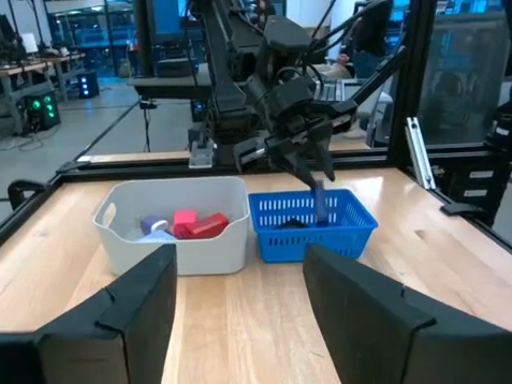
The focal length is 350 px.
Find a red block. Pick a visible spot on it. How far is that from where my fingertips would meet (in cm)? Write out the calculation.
Where the fingertips would meet: pixel (239, 255), depth ≈ 11.0 cm
Red block: pixel (207, 227), depth ≈ 46.8 cm
Forward = object depth - fingertip depth = 46.8 - 11.0 = 35.8 cm
Right of the fingertips ≈ -0.9 cm
Down from the fingertips ≈ 2.6 cm
Straight-line distance = √(forward² + right² + down²) = √(35.8² + (-0.9)² + 2.6²) = 35.9 cm
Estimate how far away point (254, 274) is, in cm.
44.4
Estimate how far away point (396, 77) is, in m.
0.671
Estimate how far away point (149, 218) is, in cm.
53.6
